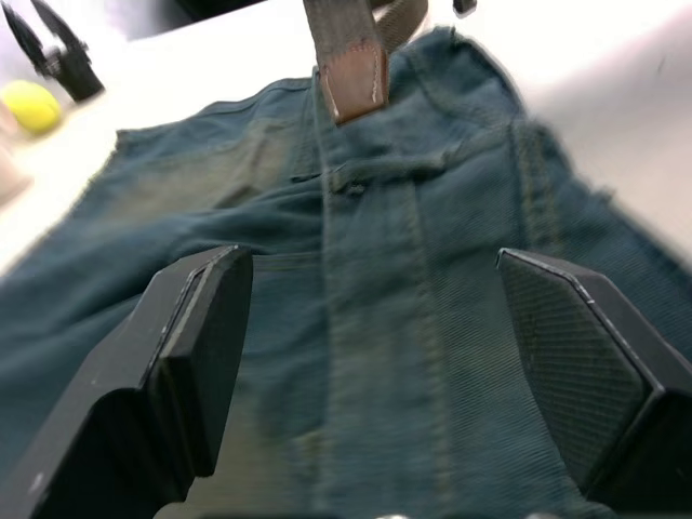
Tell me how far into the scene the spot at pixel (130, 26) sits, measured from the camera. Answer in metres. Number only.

0.791

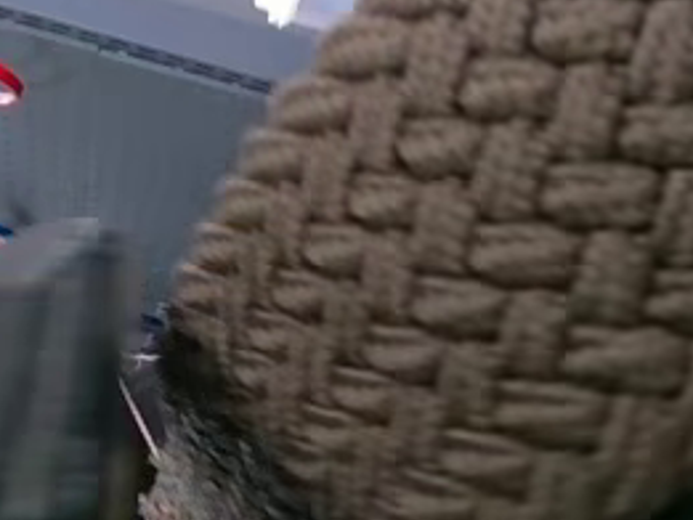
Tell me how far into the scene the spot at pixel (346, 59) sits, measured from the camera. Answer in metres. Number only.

0.065

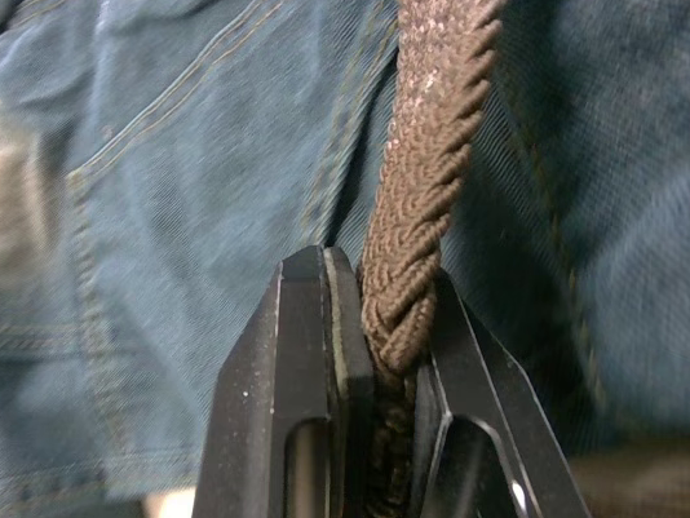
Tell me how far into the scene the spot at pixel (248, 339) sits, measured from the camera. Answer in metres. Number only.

0.066

